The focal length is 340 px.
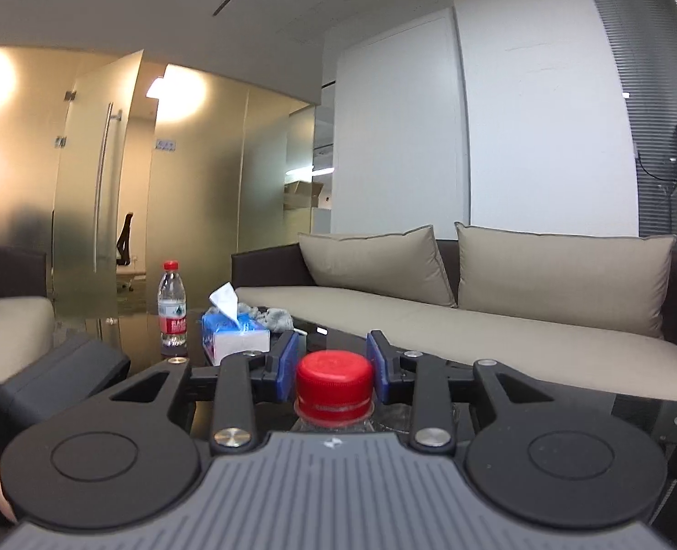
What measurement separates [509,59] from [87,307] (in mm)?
3387

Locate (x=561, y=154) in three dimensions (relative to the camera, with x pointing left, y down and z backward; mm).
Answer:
(-1126, -595, -1373)

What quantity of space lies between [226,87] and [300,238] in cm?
222.5

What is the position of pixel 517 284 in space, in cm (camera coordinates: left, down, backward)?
(-75.0, 4.6, -129.5)

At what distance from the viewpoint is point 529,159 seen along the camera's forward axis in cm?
150.1

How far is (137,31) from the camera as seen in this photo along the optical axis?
7.488 ft

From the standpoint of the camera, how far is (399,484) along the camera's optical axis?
5.0cm

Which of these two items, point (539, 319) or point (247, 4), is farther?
point (247, 4)

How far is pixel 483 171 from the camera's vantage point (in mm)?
1694

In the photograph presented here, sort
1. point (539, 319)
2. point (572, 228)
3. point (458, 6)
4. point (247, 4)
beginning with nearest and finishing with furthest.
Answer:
point (539, 319) < point (572, 228) < point (458, 6) < point (247, 4)

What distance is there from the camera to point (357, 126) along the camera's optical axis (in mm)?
2291

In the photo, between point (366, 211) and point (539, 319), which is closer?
point (539, 319)

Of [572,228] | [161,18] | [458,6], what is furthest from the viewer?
[161,18]

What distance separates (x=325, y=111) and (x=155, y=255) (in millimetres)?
2753

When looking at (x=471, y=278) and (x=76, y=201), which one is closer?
(x=471, y=278)

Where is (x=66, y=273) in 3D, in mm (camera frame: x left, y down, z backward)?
(2230, 21, -2149)

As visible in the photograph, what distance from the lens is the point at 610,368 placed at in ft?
2.156

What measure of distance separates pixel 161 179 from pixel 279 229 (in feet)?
5.051

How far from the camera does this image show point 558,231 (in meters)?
1.439

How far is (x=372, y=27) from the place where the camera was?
2899mm

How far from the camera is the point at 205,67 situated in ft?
9.559

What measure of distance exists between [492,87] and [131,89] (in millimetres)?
2544

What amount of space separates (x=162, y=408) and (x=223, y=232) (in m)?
3.626
